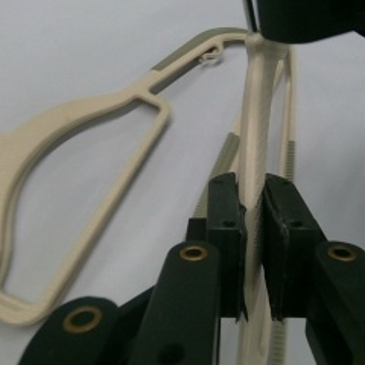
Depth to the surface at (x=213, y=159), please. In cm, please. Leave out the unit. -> 21.9
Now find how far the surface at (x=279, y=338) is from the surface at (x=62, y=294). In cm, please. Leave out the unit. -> 10.7
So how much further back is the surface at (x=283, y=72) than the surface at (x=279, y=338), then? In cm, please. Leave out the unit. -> 12.1
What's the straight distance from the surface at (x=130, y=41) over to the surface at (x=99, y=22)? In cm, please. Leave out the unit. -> 3.1
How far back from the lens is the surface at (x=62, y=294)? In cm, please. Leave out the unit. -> 16.0
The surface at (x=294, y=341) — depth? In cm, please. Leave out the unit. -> 16.4
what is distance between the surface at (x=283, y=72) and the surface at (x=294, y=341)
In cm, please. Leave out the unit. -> 21.6
